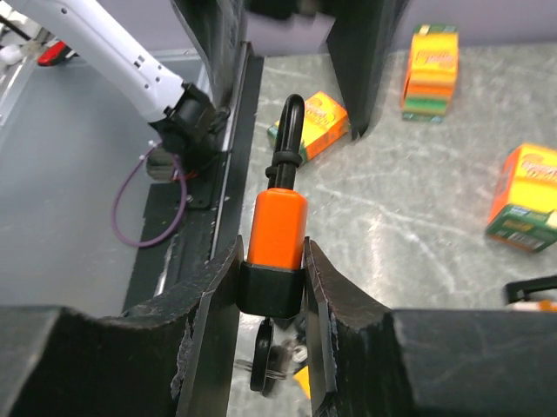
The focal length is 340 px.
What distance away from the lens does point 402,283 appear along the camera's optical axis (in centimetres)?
47.3

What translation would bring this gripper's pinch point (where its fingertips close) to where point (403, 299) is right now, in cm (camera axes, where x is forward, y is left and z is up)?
(31.4, -16.6, -10.8)

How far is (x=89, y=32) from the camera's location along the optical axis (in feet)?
1.252

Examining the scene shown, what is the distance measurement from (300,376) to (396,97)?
1.609 ft

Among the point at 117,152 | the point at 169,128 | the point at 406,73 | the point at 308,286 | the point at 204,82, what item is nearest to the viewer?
the point at 308,286

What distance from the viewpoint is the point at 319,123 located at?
55.5 centimetres

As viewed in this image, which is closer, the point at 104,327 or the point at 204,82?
the point at 104,327

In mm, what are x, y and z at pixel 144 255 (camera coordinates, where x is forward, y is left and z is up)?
(537, 220, -78)

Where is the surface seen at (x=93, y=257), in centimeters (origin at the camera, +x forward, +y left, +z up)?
(54.7, 30.8, -8.2)

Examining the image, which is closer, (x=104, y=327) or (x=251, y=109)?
(x=104, y=327)

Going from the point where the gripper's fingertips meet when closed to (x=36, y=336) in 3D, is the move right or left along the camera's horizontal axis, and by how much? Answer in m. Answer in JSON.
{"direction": "left", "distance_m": 0.018}

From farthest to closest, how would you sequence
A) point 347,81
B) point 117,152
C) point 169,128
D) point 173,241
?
point 117,152, point 173,241, point 169,128, point 347,81

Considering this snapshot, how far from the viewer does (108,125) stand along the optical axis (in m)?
0.676

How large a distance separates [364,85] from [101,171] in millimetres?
613

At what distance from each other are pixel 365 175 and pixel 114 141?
47.7 centimetres

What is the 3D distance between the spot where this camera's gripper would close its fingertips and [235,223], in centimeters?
40.7

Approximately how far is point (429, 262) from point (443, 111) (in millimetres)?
269

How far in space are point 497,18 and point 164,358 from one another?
0.807 m

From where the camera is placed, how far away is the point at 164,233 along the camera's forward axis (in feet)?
1.761

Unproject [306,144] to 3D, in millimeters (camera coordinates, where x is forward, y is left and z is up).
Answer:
(542, -35, 98)

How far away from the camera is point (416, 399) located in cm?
2.9

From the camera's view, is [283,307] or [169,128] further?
[169,128]

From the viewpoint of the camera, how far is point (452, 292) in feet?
1.508

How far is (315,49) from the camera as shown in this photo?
709mm

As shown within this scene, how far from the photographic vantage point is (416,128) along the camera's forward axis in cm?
58.5

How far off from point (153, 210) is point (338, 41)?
48.2cm

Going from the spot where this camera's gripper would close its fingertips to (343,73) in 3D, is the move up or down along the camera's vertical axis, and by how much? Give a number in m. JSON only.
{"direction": "up", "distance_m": 0.079}
